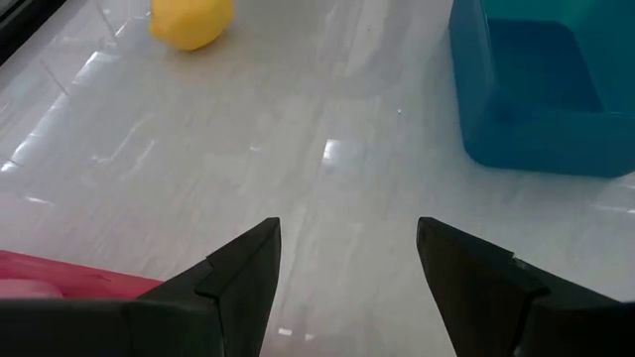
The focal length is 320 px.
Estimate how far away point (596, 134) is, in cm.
17.5
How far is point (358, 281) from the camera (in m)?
0.188
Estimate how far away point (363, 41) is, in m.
0.290
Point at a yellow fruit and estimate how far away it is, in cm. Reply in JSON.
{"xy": [189, 21], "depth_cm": 25.1}
